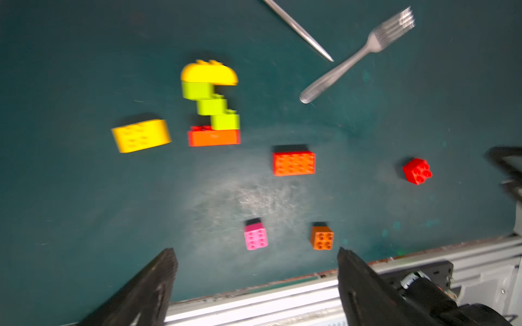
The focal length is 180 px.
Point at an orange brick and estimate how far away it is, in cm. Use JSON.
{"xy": [322, 237], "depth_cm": 32.3}
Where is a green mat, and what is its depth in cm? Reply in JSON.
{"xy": [70, 197], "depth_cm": 26.7}
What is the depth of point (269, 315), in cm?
36.2
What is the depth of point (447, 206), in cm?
37.7
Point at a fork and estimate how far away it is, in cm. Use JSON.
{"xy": [358, 55], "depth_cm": 28.8}
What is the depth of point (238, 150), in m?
0.29
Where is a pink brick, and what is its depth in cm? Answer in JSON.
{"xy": [255, 235], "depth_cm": 30.3}
